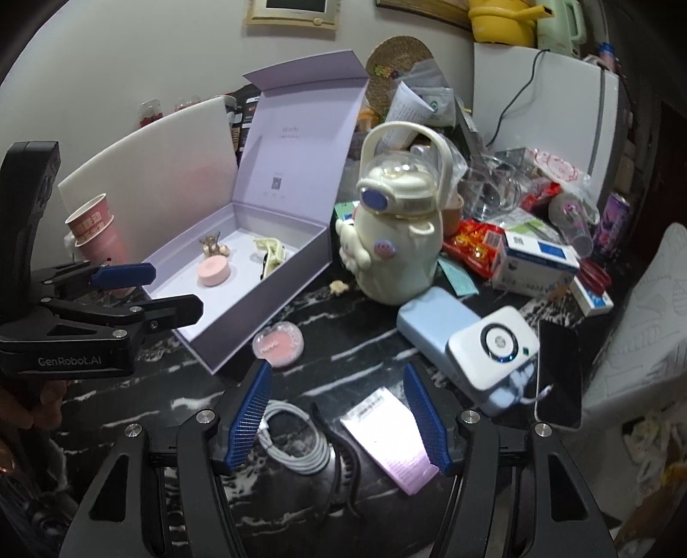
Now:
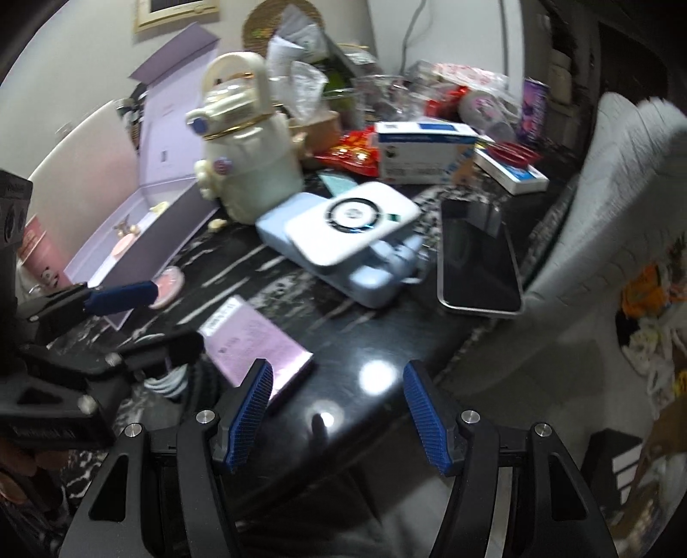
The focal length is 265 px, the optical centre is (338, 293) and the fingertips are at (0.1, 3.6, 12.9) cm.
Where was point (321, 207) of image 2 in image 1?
[476, 328]
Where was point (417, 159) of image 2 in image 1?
[529, 276]
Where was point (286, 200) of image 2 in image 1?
[425, 293]
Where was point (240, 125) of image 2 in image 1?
[417, 216]
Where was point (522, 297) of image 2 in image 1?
[581, 416]
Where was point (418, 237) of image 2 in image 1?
[532, 365]
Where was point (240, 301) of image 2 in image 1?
[390, 397]
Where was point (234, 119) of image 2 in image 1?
[413, 208]
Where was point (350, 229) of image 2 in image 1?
[498, 358]
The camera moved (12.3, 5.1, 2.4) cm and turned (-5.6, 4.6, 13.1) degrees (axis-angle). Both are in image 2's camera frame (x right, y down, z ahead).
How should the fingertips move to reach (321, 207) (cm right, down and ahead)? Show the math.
Same point in image 1: (476, 328)
Lens distortion: too large to triangulate
Depth ≈ 20.2 cm
Right of the camera ≈ -1.3 cm
Down from the camera ≈ -6.8 cm
From the fingertips = (right, down, depth) − fingertips = (-1.3, -6.8, 20.2) − (0.1, 3.6, 12.9) = (-1.4, -10.4, 7.3) cm
Would the fingertips close on that exact spot? no
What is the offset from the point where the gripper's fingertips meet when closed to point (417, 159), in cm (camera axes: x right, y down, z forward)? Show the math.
Same point in image 1: (529, 276)
Lens distortion: too large to triangulate
Depth ≈ 26.9 cm
Right of the camera ≈ 9.3 cm
Down from the camera ≈ -15.5 cm
From the fingertips = (right, down, depth) − fingertips = (9.3, -15.5, 26.9) − (0.1, 3.6, 12.9) = (9.2, -19.1, 14.0) cm
Would the fingertips close on that exact spot? no
